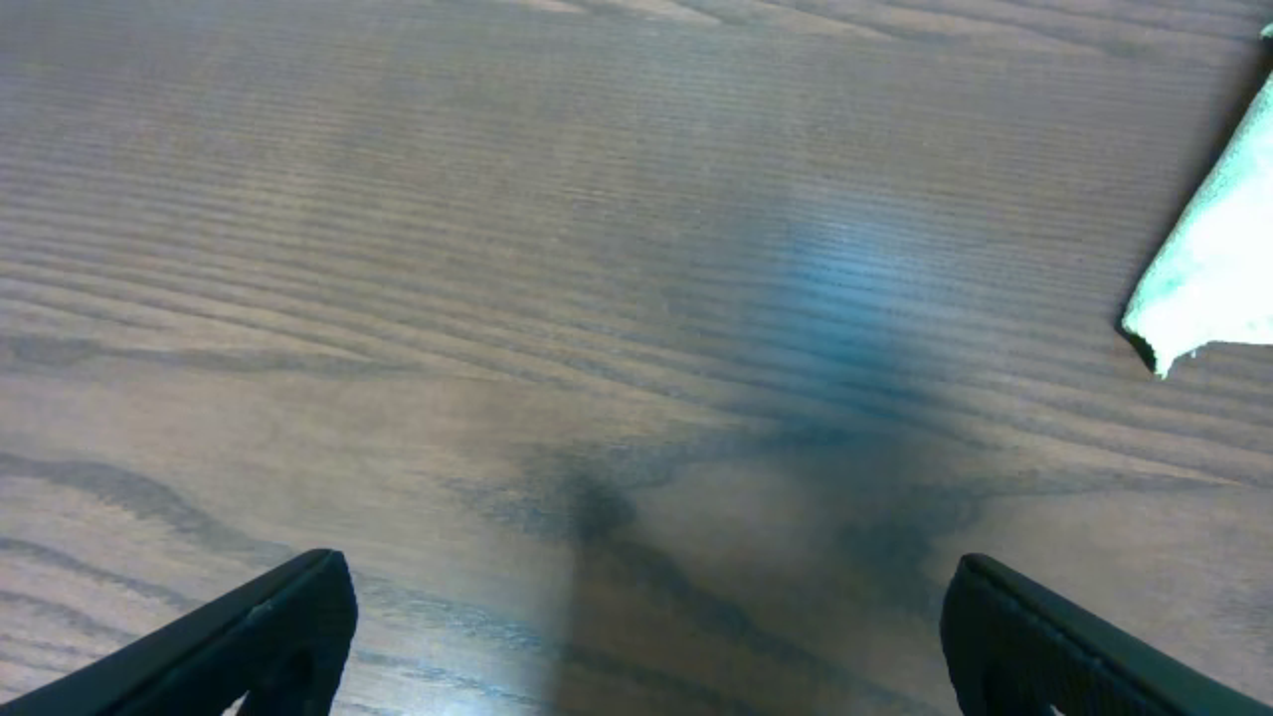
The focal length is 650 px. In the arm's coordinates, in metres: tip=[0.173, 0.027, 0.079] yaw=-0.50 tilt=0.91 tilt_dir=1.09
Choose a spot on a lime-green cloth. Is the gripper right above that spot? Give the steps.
Lime-green cloth: at (1204, 291)
Spot straight below the gripper: (646, 628)
Offset right in the picture ≈ 0.186 m
Offset up in the picture ≈ 0.103 m
Picture right, in the arm's axes = (cos(yaw), sin(yaw)) = (cos(-0.50), sin(-0.50)) = (0.878, -0.479)
Picture up, in the arm's axes = (-sin(yaw), cos(yaw)) = (0.479, 0.878)
Move = offset right × picture right + offset up × picture up = 0.186 × (0.878, -0.479) + 0.103 × (0.479, 0.878) = (0.213, 0.001) m
New position = tip + move = (0.173, 0.027) + (0.213, 0.001) = (0.386, 0.028) m
Length of the move = √(0.213² + 0.001²) = 0.213 m
Lined up (within 0.02 m)? 0.213 ≥ 0.02, so no
